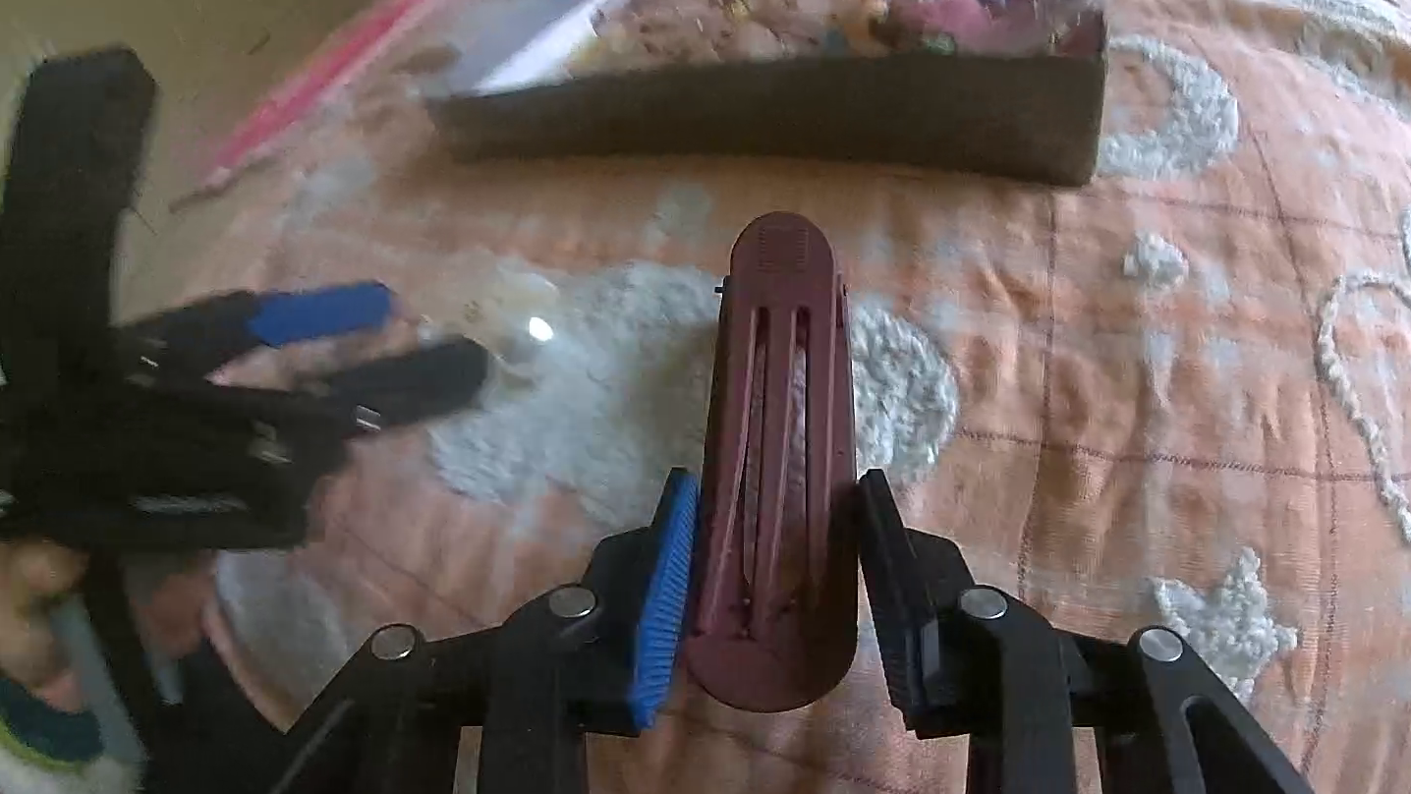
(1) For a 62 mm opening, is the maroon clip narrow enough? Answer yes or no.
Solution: Yes.
